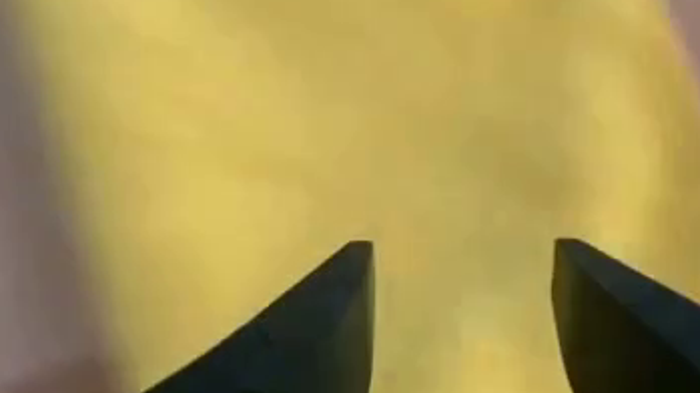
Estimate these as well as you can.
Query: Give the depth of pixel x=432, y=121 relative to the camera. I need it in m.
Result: Its depth is about 0.168 metres.
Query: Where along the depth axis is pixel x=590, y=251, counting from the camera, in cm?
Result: The camera is 9.8 centimetres from pixel x=590, y=251.
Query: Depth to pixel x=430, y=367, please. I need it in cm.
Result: 16.8 centimetres.
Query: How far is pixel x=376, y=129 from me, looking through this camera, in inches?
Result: About 6.6 inches from the camera.
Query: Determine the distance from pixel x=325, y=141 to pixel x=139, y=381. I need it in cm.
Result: Around 7.4 centimetres.
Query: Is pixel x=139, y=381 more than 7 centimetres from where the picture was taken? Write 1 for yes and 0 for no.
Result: 1
